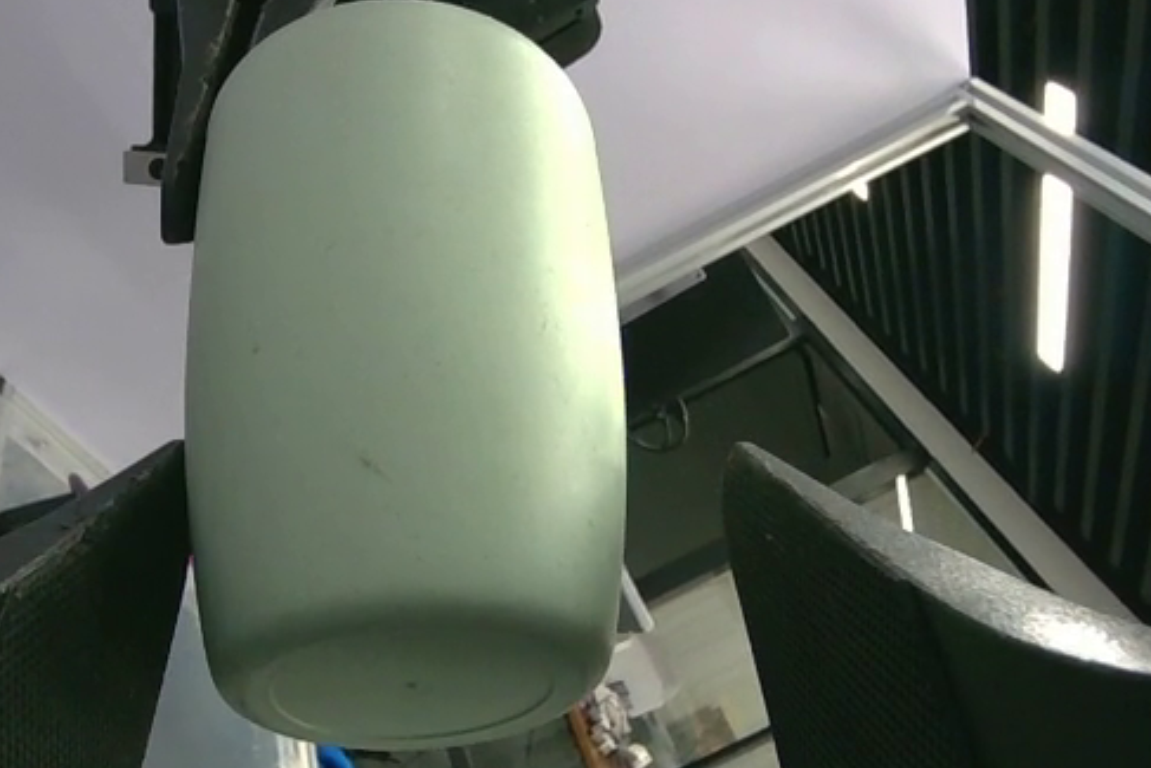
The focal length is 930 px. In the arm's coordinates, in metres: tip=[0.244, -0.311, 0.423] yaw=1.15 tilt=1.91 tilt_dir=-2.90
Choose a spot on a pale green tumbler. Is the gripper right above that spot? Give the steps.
Pale green tumbler: at (407, 381)
Going straight down, the gripper lands: left of the picture
Error right in the picture ≈ -0.020 m (measured parallel to the ground, though from here the point appears right of the landing spot)
Error up in the picture ≈ -0.030 m
Picture right, in the arm's axes = (cos(yaw), sin(yaw)) = (cos(1.15), sin(1.15)) = (0.408, 0.913)
Picture up, in the arm's axes = (-sin(yaw), cos(yaw)) = (-0.913, 0.408)
Move = error right × picture right + error up × picture up = -0.020 × (0.408, 0.913) + (-0.030) × (-0.913, 0.408) = (0.019, -0.030) m
Target = tip + move = (0.244, -0.311) + (0.019, -0.030) = (0.263, -0.341) m
Distance to move = √(0.019² + (-0.030)²) = 0.036 m
Lined up (within 0.02 m)? 0.036 ≥ 0.02, so no
